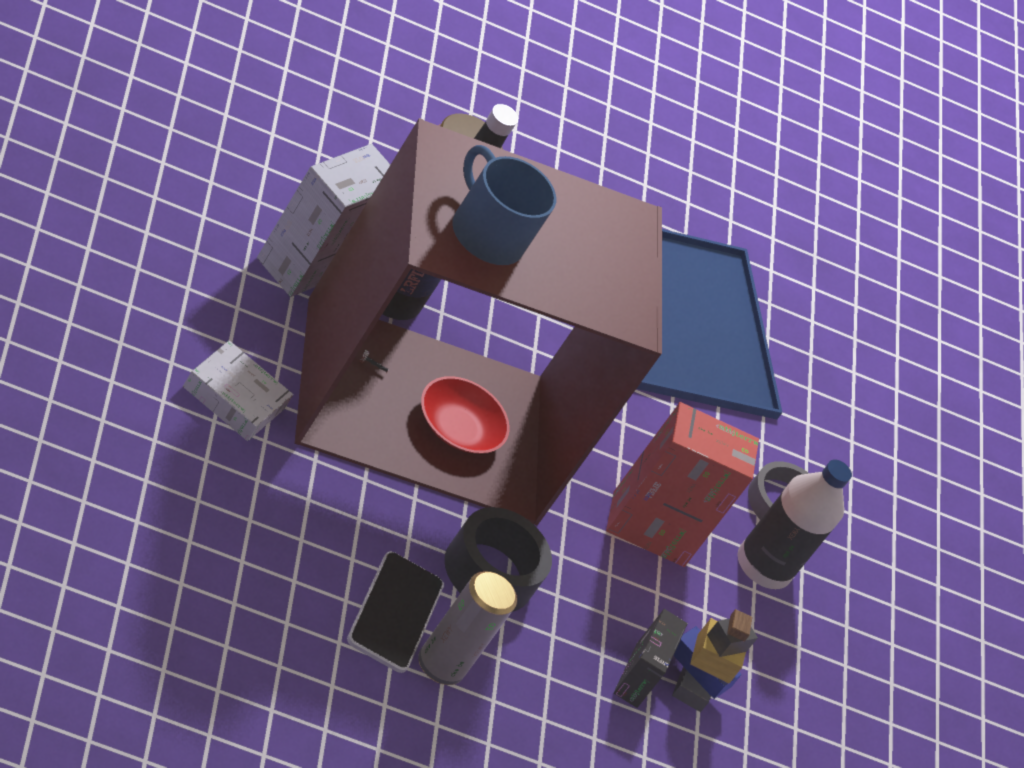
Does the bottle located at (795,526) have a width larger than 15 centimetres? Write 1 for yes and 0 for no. 0
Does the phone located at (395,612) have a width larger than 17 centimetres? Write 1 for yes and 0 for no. 0
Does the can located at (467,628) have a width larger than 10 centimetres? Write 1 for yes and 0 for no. 0
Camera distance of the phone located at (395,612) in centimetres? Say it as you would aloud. Three hundred eighty-three centimetres.
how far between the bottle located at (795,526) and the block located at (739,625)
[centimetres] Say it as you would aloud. Twenty centimetres.
